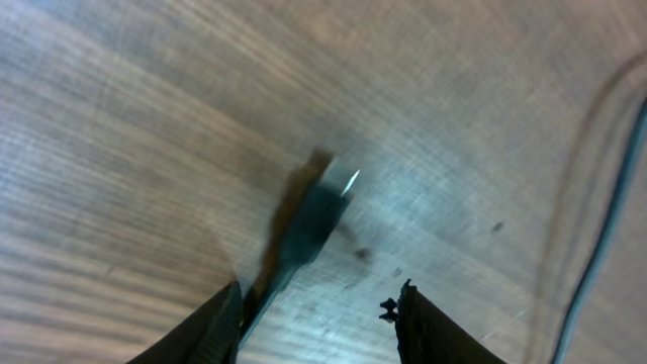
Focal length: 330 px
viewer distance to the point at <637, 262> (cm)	16.0
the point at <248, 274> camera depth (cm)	9.5
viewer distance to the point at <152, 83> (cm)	7.2
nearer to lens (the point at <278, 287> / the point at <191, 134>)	point at <191, 134>
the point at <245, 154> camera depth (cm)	8.3
